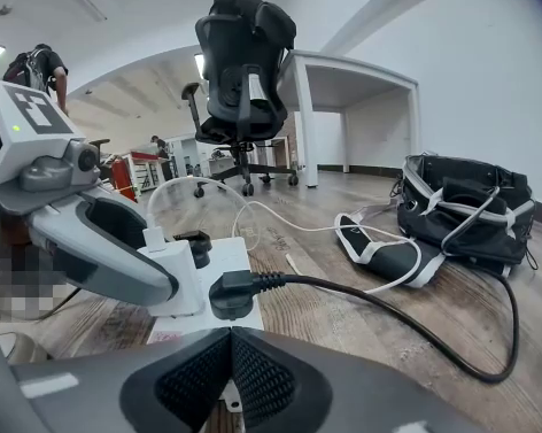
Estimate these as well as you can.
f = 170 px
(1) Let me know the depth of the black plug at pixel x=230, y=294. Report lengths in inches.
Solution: 4.5 in
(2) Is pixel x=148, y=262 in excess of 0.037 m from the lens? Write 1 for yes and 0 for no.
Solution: 1
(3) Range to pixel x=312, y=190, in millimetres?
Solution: 929 mm
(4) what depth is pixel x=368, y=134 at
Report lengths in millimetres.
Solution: 1700 mm
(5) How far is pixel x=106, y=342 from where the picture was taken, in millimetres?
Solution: 96 mm
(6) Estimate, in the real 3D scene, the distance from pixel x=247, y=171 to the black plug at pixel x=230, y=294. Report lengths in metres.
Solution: 1.008 m
